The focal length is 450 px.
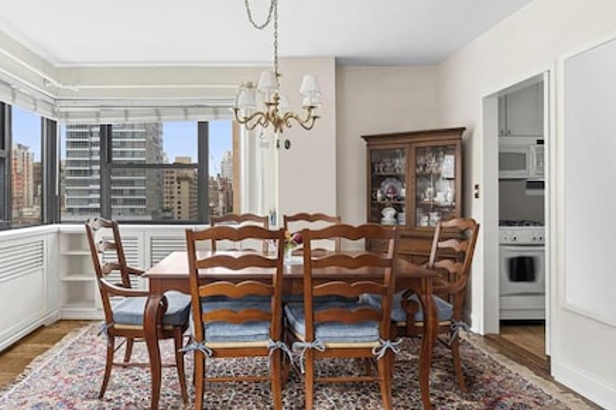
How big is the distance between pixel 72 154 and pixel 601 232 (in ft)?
15.1

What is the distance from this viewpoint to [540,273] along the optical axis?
4237 mm

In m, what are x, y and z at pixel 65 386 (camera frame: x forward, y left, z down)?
(2.71, 1.50, 1.12)

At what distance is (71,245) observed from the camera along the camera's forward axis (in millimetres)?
4285

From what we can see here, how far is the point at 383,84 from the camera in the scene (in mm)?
4812

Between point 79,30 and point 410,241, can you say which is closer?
point 79,30

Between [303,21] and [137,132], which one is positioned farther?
[137,132]

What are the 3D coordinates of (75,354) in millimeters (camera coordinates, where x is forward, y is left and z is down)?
(3264, 1738, 1112)

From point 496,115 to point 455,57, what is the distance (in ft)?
2.75

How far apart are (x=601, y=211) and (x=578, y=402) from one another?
3.59 ft

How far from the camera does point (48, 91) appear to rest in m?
4.23

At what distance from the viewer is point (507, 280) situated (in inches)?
166

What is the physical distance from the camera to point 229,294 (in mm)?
2180

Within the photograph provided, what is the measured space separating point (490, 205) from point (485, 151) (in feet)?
1.50

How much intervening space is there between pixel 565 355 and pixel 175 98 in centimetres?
388

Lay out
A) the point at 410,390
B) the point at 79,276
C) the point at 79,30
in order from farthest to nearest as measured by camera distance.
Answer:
the point at 79,276
the point at 79,30
the point at 410,390

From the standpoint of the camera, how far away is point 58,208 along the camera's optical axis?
4523mm

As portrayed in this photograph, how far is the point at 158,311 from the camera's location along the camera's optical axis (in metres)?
2.41

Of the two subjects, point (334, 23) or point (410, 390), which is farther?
point (334, 23)

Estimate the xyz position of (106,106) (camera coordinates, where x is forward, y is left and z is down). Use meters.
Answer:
(4.48, 2.09, -1.02)

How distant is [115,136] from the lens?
4659 millimetres

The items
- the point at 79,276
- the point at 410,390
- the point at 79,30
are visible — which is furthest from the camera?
the point at 79,276

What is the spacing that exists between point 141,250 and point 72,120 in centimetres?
154
